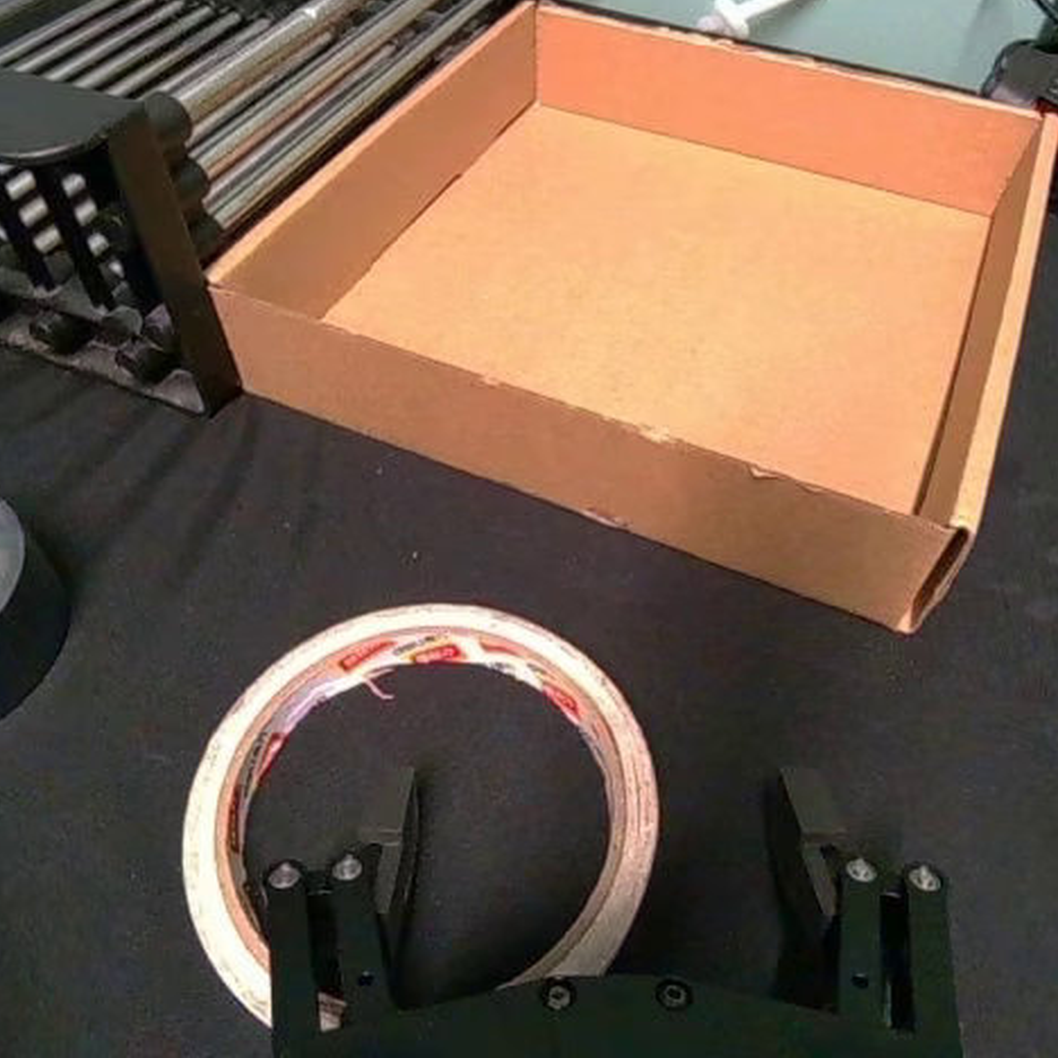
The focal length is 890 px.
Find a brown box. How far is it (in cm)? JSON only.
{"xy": [688, 288], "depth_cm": 29.4}
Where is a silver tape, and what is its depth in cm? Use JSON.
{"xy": [371, 645], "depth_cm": 20.3}
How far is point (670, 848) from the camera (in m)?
0.181
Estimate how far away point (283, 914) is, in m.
0.149
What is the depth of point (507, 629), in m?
0.205
